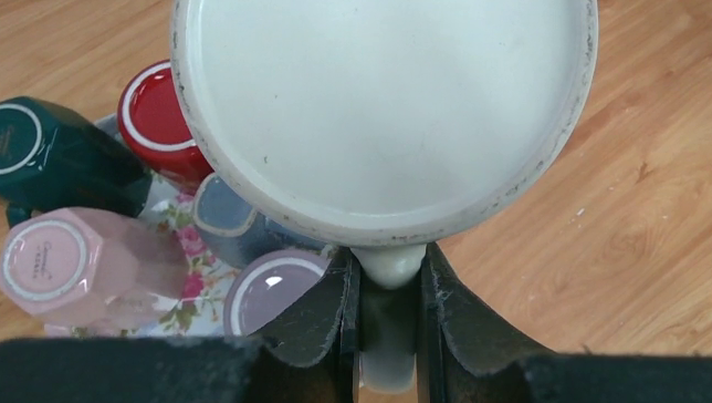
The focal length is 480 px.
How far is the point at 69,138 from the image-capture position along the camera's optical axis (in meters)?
0.327

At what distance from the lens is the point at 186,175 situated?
0.362m

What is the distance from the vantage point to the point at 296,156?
0.363 ft

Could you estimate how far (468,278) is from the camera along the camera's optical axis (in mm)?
400

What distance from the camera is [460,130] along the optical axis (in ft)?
0.345

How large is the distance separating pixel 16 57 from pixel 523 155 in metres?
0.511

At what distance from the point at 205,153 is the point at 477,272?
0.324m

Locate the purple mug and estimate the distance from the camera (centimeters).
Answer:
(272, 293), 31.4 centimeters

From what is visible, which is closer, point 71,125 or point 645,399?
point 645,399

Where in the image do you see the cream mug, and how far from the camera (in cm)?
(383,66), 10.6 cm

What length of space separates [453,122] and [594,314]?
355 mm

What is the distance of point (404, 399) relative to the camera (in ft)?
1.239

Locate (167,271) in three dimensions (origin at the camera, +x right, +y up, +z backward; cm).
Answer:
(-13.6, -5.1, -36.1)

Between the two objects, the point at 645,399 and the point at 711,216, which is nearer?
the point at 645,399

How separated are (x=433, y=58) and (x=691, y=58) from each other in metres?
0.481

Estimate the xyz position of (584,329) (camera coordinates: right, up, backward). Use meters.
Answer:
(0.192, -0.107, -0.387)

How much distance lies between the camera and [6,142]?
0.313 metres

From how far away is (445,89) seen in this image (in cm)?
10.5

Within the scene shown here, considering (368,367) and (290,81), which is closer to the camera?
(290,81)
